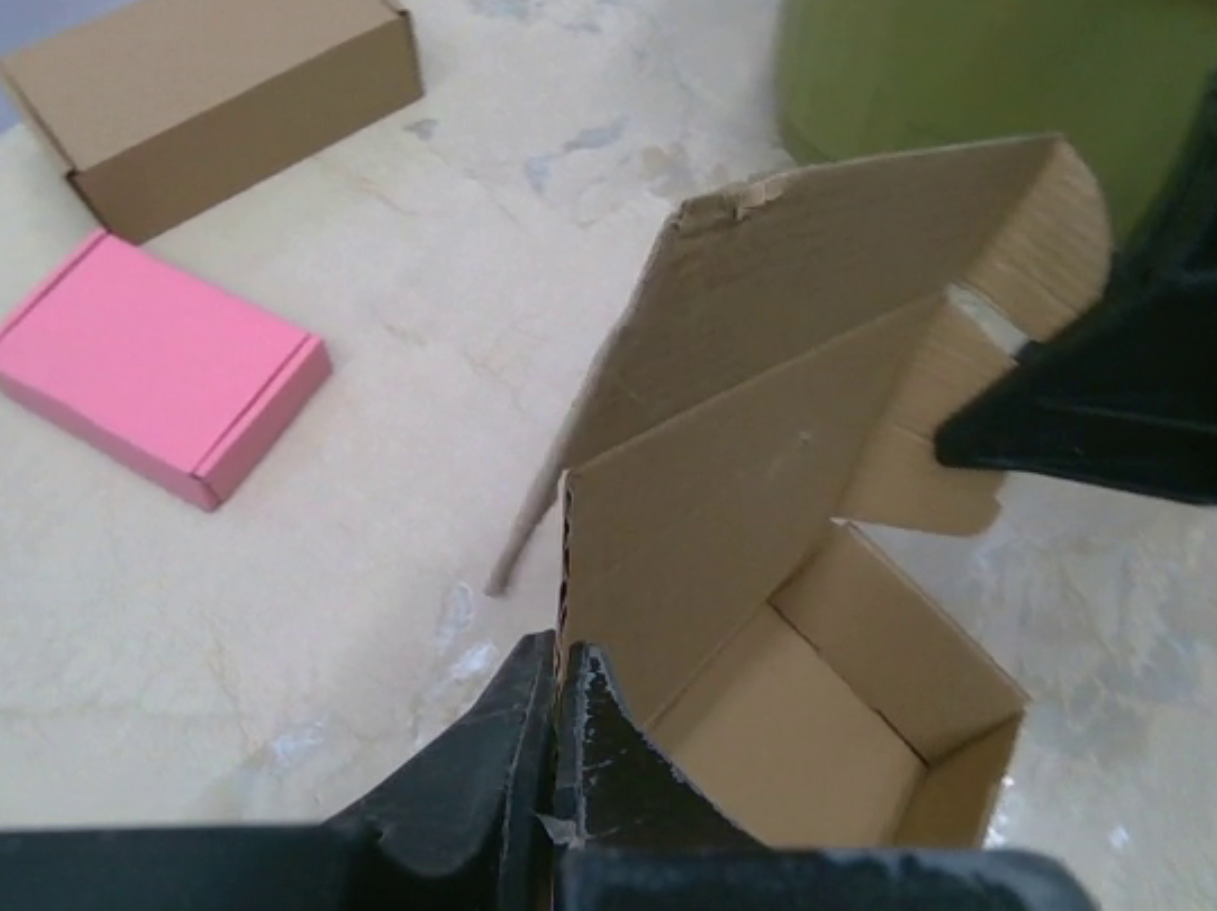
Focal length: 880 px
Ignoring the half of the frame that the box at pixel (145, 361) is in, which half remains to look at, right or left? Format: JSON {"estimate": "right"}
To move the olive green plastic bin at pixel (900, 57) away from the middle of the image, do I slide it right or left? Format: JSON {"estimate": "right"}
